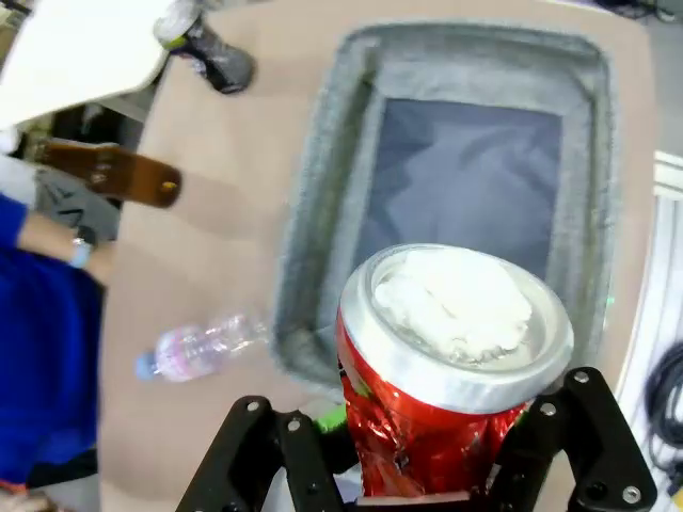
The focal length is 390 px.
Question: Tell me if the black can @ (212, 60) is beyond 0.6 m from the camera. (Y/N)
Answer: N.

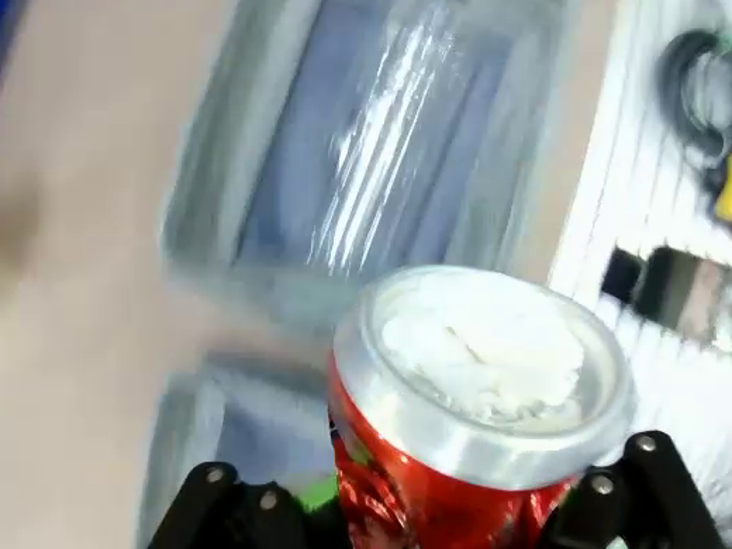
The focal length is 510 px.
Question: Tell me if the crushed red can @ (475, 408) is beyond 0.2 m from the camera. (Y/N)
Answer: N.

